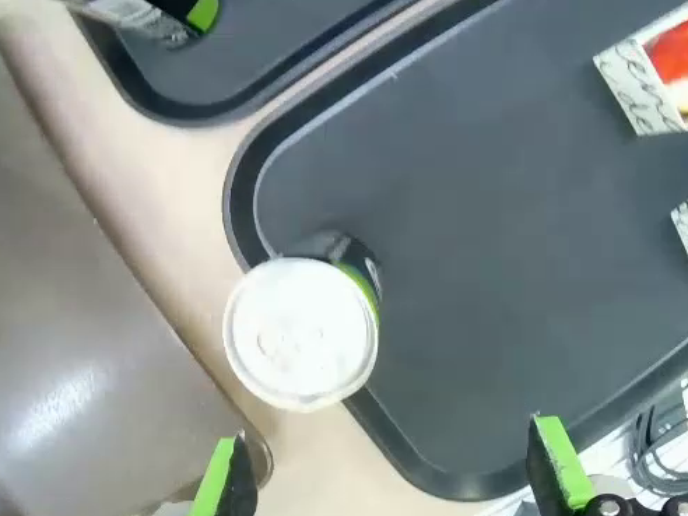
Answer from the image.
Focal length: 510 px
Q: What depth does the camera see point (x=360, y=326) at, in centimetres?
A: 16.0 cm from the camera.
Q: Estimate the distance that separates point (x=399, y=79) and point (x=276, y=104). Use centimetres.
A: About 6.8 cm apart.
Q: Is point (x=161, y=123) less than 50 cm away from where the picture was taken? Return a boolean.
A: true
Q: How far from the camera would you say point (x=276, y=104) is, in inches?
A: Depth: 10.5 in.
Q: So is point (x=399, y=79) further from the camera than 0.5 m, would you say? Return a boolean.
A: false
